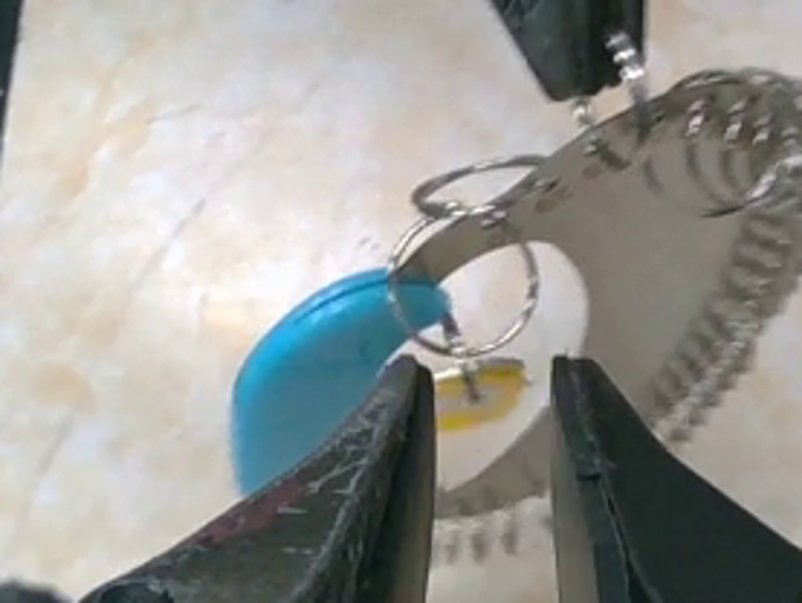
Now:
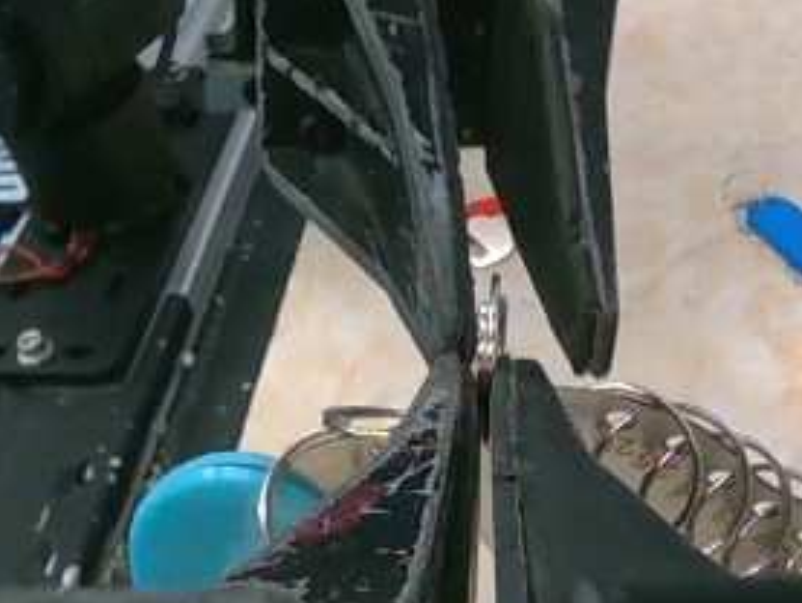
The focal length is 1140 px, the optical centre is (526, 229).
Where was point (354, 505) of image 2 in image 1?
on the gripper
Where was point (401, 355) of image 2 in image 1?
[166, 56]
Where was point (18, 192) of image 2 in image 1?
out of view
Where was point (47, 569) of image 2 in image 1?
out of view
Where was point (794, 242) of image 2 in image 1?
out of view
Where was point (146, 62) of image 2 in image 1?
out of view
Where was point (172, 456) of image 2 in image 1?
out of view
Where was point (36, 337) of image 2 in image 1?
out of view
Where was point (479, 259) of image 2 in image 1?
out of view
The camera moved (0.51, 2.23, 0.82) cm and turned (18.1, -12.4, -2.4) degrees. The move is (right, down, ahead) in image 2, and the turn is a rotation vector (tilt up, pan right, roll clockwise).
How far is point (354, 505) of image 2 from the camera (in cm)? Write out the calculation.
In image 1: it moves with the camera, so can't triangulate
Depth ≈ 9.4 cm
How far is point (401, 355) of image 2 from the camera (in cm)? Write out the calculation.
In image 1: (166, 56)
Lens distortion: small
Without the rotation = (166, 56) rotated by (-18.1, 12.4, 2.4) degrees = (425, 411)
Shift in y = 411 - 355 = 56 px
Pixels from centre = 411 - 229 = 182 px
Depth = (focal length × move down - pixels from centre × move ahead) / shift = (1140 × 2.23 - 182 × 0.82) / 56 = (2542.2 - 149.24) / 56 = 2392.96 / 56 = 42.7 cm
